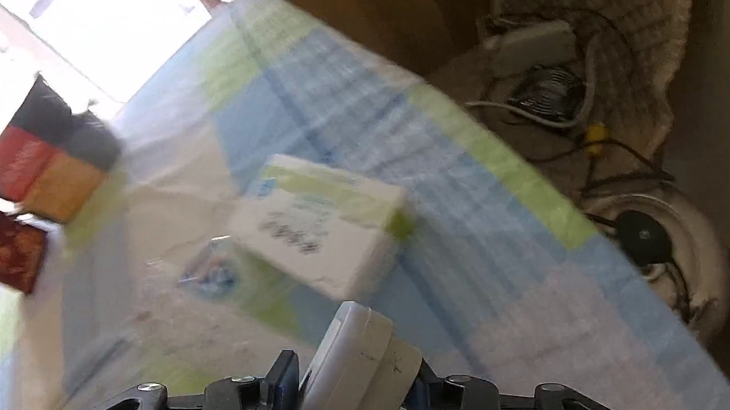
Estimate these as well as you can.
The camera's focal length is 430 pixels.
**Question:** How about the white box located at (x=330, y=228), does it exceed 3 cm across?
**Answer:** yes

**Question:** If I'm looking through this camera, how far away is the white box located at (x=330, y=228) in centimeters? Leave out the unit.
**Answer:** 25.2

